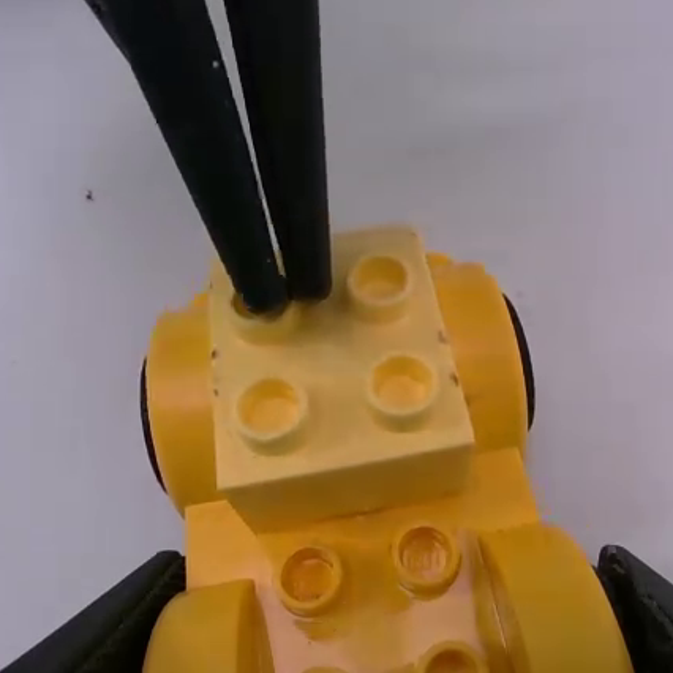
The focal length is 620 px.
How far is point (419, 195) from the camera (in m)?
0.151
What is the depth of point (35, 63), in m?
0.187
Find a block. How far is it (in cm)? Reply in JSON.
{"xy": [340, 406], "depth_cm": 7.7}
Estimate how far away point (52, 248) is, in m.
0.146
